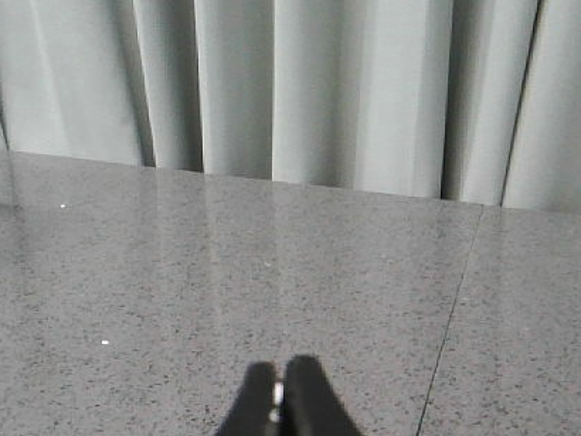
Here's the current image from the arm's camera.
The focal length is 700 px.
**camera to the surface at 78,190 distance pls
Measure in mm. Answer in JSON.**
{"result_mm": 746}

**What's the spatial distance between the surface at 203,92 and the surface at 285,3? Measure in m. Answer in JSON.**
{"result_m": 0.146}

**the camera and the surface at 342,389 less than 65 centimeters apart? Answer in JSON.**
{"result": true}

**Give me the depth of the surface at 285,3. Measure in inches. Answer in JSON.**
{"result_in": 27.9}

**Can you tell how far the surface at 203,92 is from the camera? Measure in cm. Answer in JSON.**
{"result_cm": 79.1}

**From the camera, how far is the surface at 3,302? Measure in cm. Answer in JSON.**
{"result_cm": 52.5}

